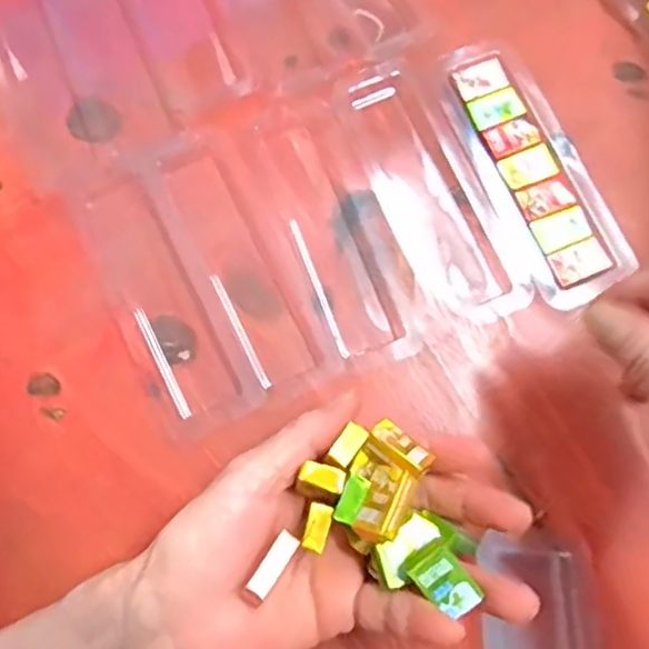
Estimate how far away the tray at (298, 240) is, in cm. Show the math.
Opposite edges: (198, 294), (475, 174)
True span ≈ 14.3 cm
Span in pixels = √((475 - 198)² + (294 - 174)²) = 302 px
Focal length ≈ 650 px
Depth = focal length × true span / span in pixels = 650 × 14.3 / 302 = 30.8 cm
